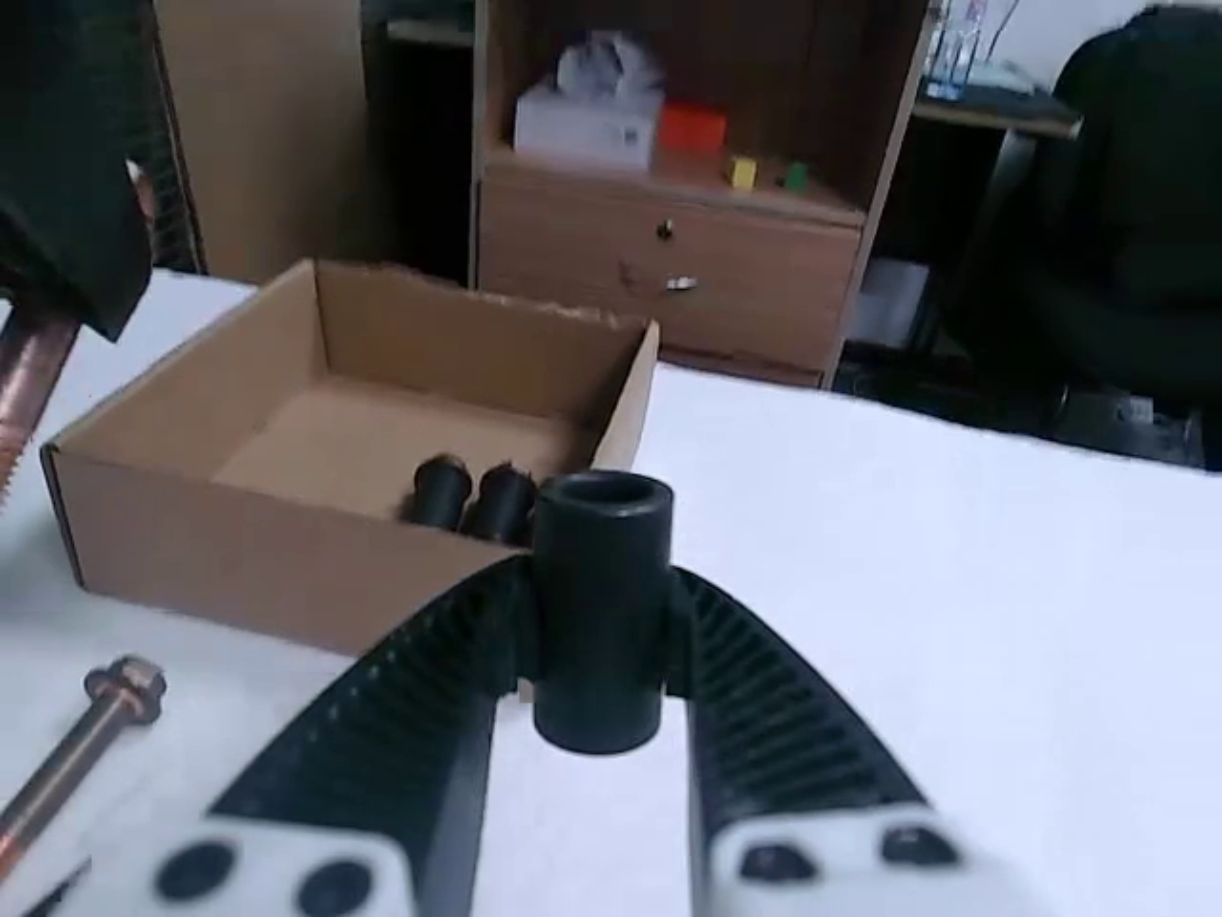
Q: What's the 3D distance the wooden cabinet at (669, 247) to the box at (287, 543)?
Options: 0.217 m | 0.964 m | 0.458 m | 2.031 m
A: 0.964 m
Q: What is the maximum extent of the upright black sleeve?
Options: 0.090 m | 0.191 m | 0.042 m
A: 0.042 m
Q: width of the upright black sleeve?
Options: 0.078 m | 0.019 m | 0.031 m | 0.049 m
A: 0.019 m
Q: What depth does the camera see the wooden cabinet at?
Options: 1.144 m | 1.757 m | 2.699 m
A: 1.144 m
